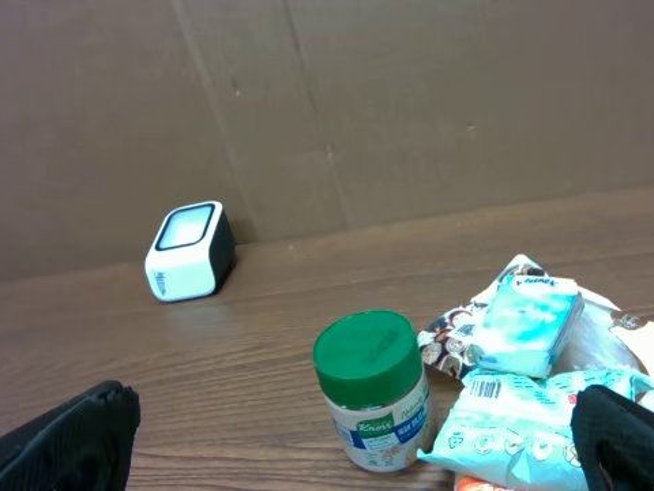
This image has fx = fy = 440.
Work out how far the spot at pixel x=170, y=156 is from the camera's viewpoint. Give it in millimeters. No need to be exact. Leave out the unit.
Answer: 678
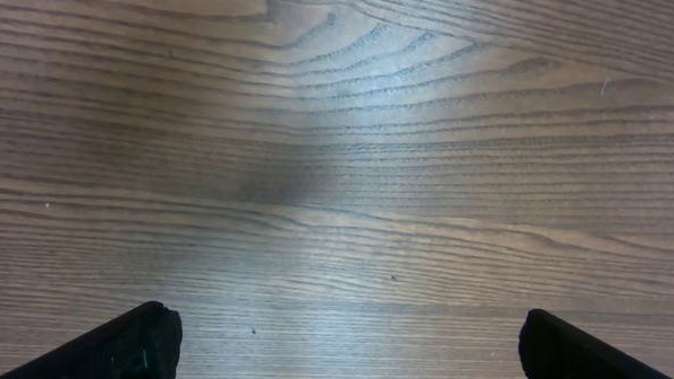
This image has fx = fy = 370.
Work out how far the spot at pixel x=348, y=311 is from the camera's viewpoint. Give it in millimeters. No need to be exact. Leave out the unit.
Answer: 274
